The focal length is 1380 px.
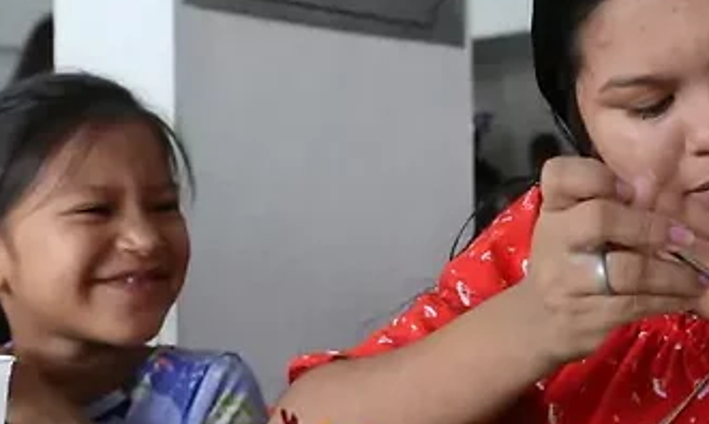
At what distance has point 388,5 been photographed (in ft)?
7.65

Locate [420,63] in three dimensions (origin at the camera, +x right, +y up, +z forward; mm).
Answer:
(116, 258, 2393)

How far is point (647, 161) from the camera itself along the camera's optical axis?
3.50 feet

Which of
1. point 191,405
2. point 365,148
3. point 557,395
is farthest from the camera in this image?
point 365,148

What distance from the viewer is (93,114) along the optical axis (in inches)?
63.5

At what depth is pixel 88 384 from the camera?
163 centimetres

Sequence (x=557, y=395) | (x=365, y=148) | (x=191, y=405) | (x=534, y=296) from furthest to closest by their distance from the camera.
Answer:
(x=365, y=148), (x=191, y=405), (x=557, y=395), (x=534, y=296)

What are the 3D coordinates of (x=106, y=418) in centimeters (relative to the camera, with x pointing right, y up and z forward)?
(-28, -24, 159)

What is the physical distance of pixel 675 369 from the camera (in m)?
1.13

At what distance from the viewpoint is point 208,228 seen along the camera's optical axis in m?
2.02

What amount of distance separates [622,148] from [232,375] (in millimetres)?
674

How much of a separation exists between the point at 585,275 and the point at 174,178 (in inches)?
32.9

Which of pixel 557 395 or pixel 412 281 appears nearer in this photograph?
pixel 557 395

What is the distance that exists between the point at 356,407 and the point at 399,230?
128 cm

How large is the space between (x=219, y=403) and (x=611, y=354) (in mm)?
554

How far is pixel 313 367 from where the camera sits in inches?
47.4

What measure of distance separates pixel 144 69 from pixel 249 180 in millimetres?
225

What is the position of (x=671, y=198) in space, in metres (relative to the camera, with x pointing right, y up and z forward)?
(0.25, 0.01, 1.08)

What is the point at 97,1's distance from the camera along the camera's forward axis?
209 cm

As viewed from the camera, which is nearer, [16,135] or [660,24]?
[660,24]

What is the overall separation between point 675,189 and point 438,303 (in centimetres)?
27

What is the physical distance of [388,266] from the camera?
2.35 m

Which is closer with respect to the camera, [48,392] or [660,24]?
[660,24]
